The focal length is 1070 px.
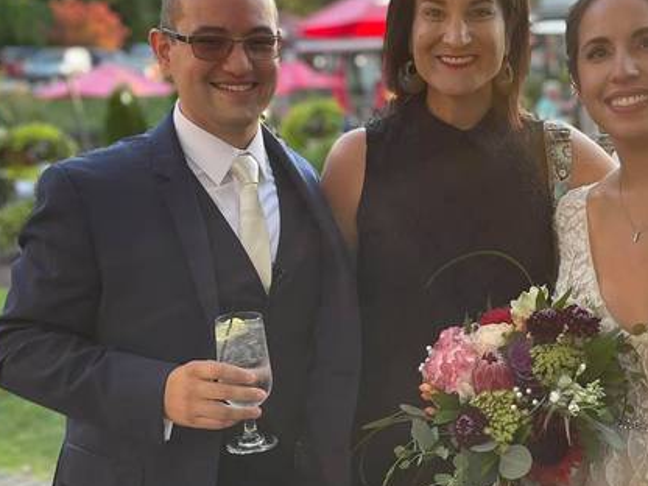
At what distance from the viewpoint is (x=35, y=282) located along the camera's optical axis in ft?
7.92

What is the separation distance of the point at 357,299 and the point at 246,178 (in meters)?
0.40

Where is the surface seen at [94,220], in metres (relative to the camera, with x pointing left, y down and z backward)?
(0.51, -0.05, -2.45)

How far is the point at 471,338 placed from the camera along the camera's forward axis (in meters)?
2.34

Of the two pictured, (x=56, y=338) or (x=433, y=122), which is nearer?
(x=56, y=338)

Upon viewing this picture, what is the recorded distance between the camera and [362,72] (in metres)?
44.9

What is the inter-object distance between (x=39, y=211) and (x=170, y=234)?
0.29 metres

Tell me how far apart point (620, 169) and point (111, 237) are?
1.26 metres

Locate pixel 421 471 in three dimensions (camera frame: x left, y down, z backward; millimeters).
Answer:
(-249, 581, -2698)

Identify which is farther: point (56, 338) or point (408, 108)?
point (408, 108)

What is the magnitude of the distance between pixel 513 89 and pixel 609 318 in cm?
73

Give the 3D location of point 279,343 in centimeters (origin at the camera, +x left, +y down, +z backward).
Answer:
(10, 24, -252)

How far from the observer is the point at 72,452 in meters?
2.52

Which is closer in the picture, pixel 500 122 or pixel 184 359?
pixel 184 359

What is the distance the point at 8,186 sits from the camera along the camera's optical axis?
60.4 feet

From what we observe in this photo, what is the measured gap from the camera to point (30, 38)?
5398 cm

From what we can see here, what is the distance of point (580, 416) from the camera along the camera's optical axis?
227 cm

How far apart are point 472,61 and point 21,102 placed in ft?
134

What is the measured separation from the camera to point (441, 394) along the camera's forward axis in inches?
90.9

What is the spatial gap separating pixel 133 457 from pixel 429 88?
125 centimetres

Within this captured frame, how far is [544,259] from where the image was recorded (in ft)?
9.14
